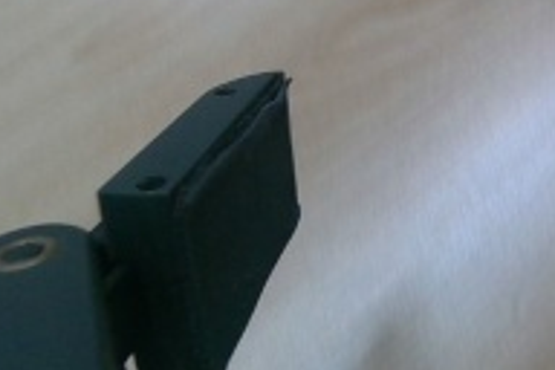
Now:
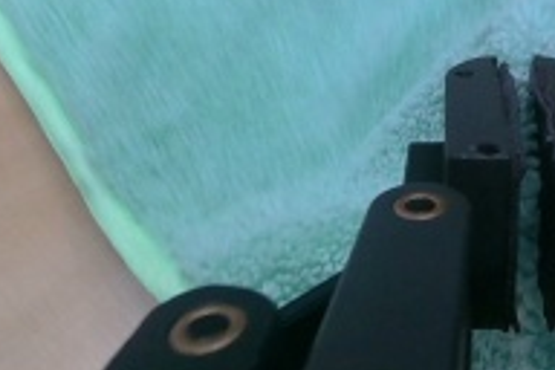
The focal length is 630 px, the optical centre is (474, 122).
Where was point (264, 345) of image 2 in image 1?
on the gripper
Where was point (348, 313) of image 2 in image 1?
on the gripper
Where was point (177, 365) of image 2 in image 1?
on the gripper
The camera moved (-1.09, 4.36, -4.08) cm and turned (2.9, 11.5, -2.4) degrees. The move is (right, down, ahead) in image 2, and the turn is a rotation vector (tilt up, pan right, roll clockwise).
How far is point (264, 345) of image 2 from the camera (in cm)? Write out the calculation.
In image 1: it moves with the camera, so can't triangulate
Estimated depth: about 6.0 cm
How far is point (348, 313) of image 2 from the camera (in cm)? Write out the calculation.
In image 1: it moves with the camera, so can't triangulate
Estimated depth: about 6.1 cm
